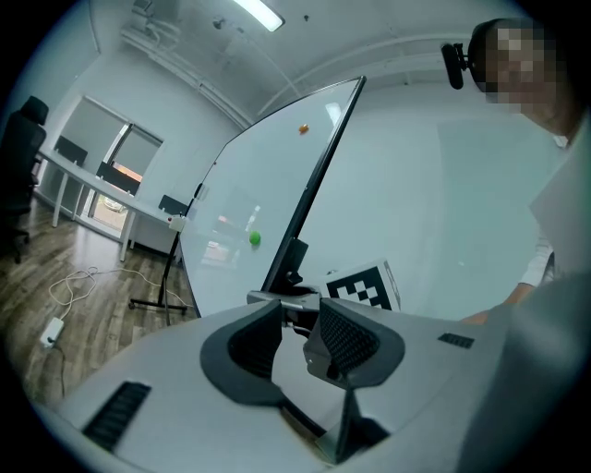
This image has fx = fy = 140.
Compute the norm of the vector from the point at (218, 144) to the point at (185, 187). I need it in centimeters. Just about 98.2 cm.
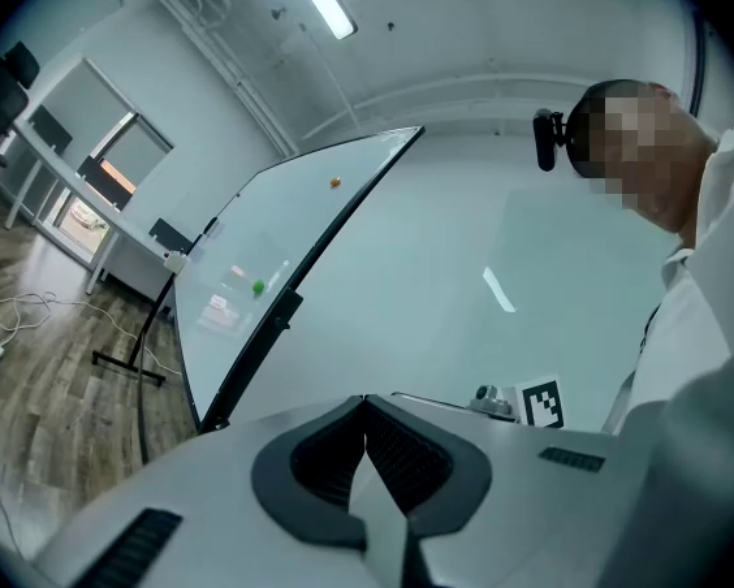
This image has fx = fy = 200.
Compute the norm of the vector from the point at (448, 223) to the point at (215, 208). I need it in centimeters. Just about 271.9 cm.
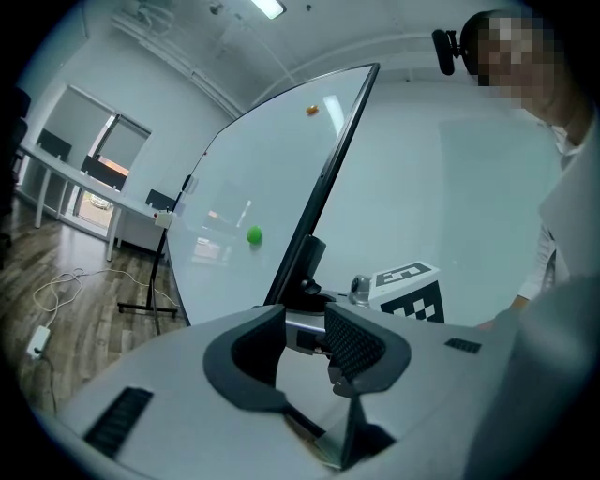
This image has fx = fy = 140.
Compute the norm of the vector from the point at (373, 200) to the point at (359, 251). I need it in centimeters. Just about 33.7 cm.
